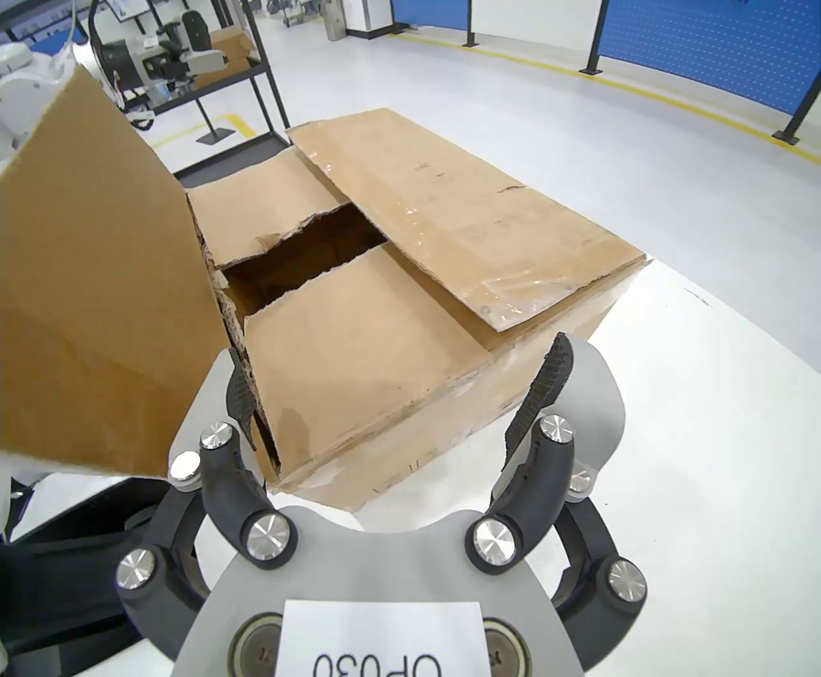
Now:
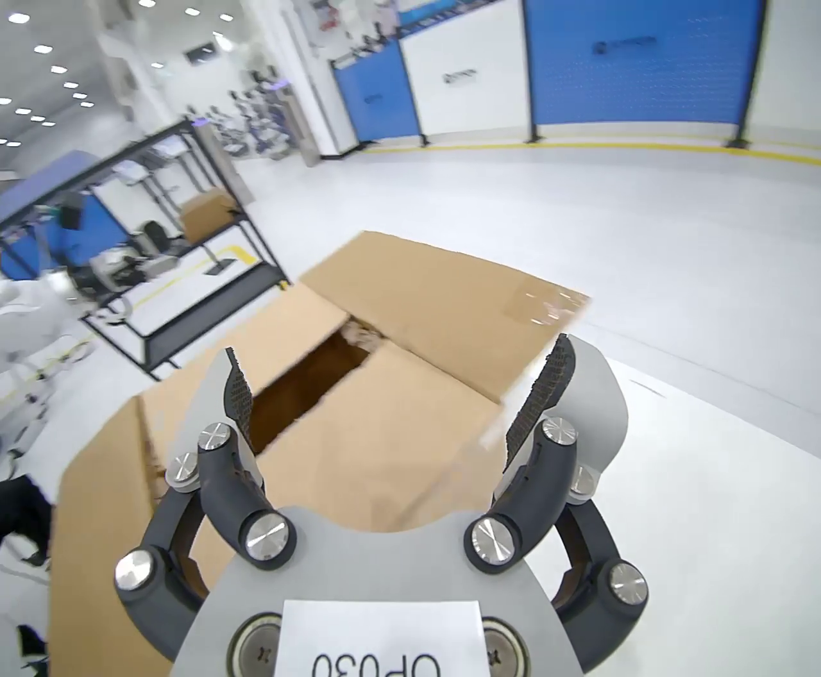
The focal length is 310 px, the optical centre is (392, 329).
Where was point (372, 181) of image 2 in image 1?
[403, 72]
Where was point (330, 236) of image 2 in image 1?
hidden
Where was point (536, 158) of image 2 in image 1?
[589, 92]
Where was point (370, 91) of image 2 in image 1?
out of view
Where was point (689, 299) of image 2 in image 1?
[699, 271]
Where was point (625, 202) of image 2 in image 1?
[666, 163]
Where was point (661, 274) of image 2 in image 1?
[681, 242]
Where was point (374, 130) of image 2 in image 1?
[415, 13]
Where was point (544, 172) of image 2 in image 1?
[594, 109]
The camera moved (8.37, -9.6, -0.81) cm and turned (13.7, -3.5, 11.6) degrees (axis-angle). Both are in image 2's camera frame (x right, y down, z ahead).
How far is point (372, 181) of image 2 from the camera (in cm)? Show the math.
Match in image 1: (403, 72)
Lens distortion: too large to triangulate
Depth ≈ 312.5 cm
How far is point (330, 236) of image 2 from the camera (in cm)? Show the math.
Match in image 1: hidden, so can't triangulate
Depth ≈ 250.5 cm
